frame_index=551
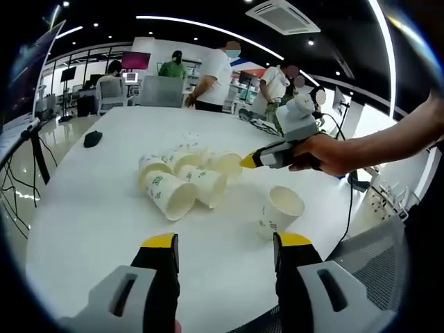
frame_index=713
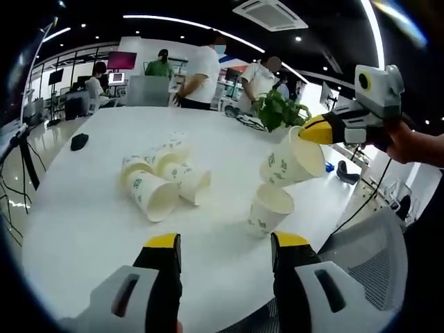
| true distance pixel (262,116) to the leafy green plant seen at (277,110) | 4.9 inches |
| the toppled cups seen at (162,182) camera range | 8.5 inches |
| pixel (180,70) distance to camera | 136.1 inches |
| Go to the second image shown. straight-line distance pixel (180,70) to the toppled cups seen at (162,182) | 176.8 inches |
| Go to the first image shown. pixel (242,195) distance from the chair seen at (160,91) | 58.2 inches |
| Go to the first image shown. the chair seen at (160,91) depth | 51.0 inches |
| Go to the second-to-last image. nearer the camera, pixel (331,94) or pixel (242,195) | pixel (242,195) |
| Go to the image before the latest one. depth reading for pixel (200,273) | 6.8 inches |
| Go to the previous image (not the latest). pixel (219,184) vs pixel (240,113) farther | pixel (240,113) |
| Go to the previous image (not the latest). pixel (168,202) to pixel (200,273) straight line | 4.8 inches |
